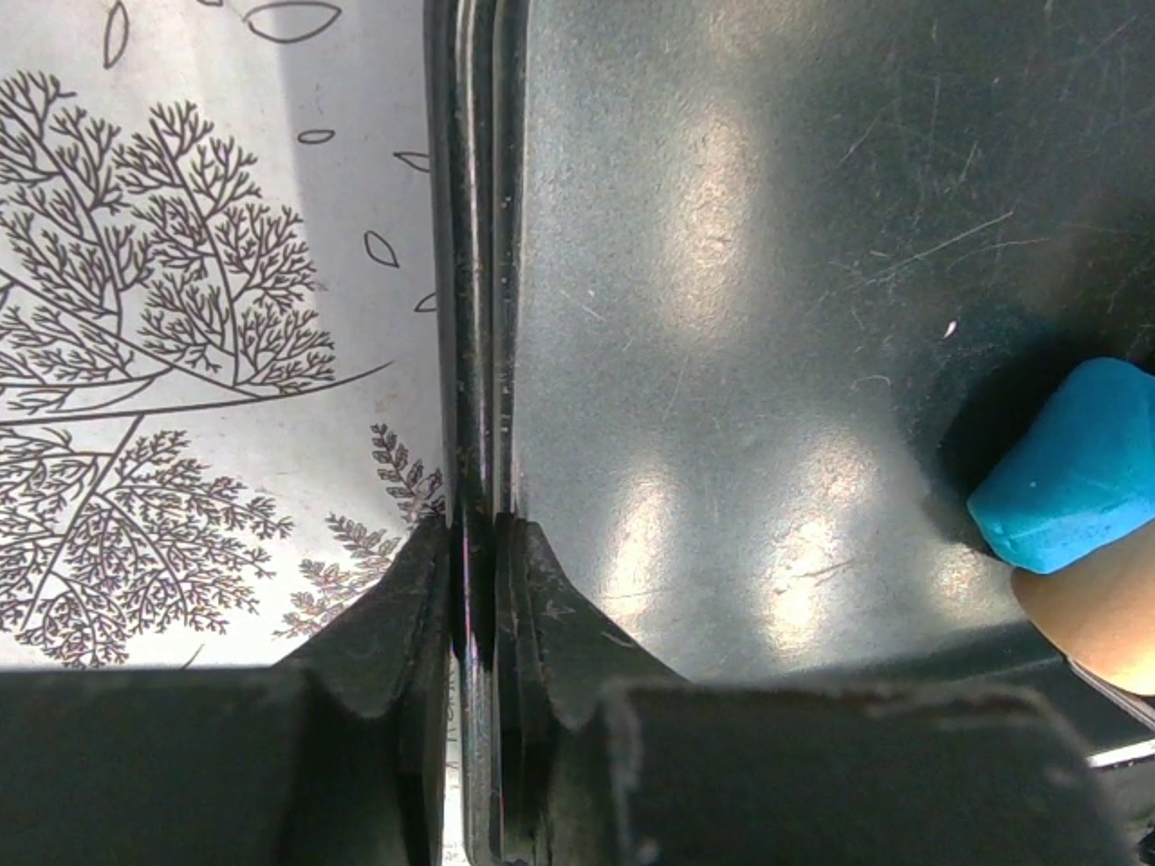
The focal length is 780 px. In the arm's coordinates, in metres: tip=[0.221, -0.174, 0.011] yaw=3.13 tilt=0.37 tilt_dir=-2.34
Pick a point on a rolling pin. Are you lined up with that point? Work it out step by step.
Rolling pin: at (1141, 612)
Going straight down, the gripper lands at: (478, 526)
Offset right in the picture ≈ 0.138 m
Offset up in the picture ≈ -0.024 m
Picture right, in the arm's axes = (cos(yaw), sin(yaw)) = (cos(3.13), sin(3.13)) = (-1.000, 0.012)
Picture up, in the arm's axes = (-sin(yaw), cos(yaw)) = (-0.012, -1.000)
Move = offset right × picture right + offset up × picture up = 0.138 × (-1.000, 0.012) + (-0.024) × (-0.012, -1.000) = (-0.138, 0.026) m
Target = tip + move = (0.221, -0.174) + (-0.138, 0.026) = (0.083, -0.148) m
Distance to move = √((-0.138)² + 0.026²) = 0.140 m
Lined up (within 0.02 m)? 0.140 ≥ 0.02, so no
